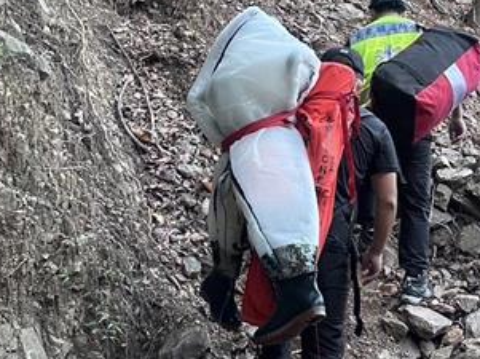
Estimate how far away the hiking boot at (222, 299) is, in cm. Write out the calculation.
Edges: (215, 269), (223, 329)
True size: about 22.2 cm
Apparent size = sqrt((223 - 215)^2 + (329 - 269)^2) = 61 px
Focal length: about 930 px
Distance from the camera = focal length * true size / apparent size = 930 * 22.2 / 61 = 338.5 cm
